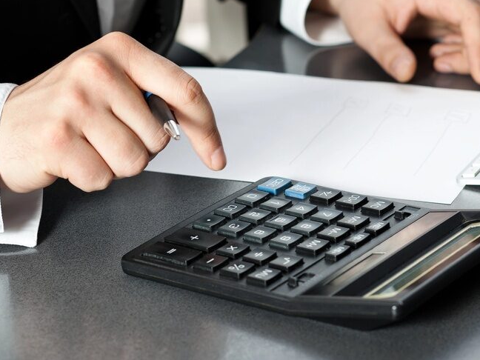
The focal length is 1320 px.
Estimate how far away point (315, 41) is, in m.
0.99
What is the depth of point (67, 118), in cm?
67.2
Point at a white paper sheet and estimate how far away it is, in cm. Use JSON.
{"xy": [344, 133], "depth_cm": 79.6}
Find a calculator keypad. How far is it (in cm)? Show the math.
Location: (277, 233)
Endpoints: (144, 255), (417, 209)
Size in the image = √((417 − 144)² + (255 − 209)²) = 277 px
Physical size ≈ 13.5 cm
Depth = focal length × physical size / size in the image = 1320 × 13.5 / 277 = 64.3 cm
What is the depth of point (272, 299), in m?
0.59
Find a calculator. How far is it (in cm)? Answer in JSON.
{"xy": [324, 251], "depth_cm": 62.5}
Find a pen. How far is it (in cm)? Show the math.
Location: (164, 115)
Endpoints: (147, 92), (179, 137)
Size in the image = √((179 − 147)² + (137 − 92)²) = 55 px
Physical size ≈ 2.9 cm
Depth = focal length × physical size / size in the image = 1320 × 2.9 / 55 = 69.6 cm
